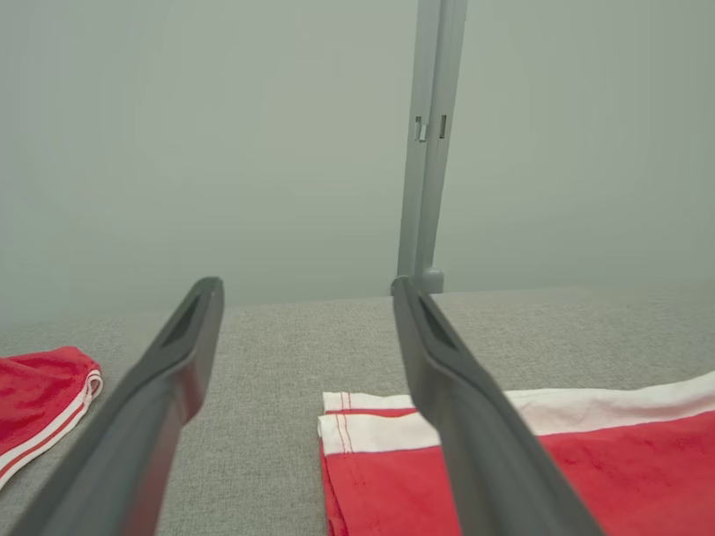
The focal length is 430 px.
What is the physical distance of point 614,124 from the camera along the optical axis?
0.73 metres

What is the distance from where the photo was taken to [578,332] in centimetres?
39.3

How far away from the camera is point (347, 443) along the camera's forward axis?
250mm

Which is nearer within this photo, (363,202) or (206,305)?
(206,305)

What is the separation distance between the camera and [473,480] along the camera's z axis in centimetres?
6.9

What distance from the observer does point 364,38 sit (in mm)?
595

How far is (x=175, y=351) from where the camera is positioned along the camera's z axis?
0.08 metres

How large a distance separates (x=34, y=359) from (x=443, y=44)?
2.054 feet

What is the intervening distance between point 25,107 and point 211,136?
0.26 m

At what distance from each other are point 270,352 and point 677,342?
334 millimetres

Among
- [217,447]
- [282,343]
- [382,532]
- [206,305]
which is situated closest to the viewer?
[206,305]

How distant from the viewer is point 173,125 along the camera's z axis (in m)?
0.59

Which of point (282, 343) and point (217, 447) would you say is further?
point (282, 343)

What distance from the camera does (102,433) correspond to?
0.06 m

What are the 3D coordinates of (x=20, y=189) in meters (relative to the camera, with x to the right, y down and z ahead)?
(-0.501, -0.118, 0.574)

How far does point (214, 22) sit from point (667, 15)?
0.65m

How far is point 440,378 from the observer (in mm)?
84

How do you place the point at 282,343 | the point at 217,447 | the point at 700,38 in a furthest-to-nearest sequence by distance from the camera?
1. the point at 700,38
2. the point at 282,343
3. the point at 217,447

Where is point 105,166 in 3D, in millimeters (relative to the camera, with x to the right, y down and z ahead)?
(-369, -151, 588)

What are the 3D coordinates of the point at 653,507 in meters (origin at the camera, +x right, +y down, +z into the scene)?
(0.142, 0.116, 0.224)

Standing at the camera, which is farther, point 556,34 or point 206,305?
point 556,34

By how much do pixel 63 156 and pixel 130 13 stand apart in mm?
221

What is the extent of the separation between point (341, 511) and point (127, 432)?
0.18m
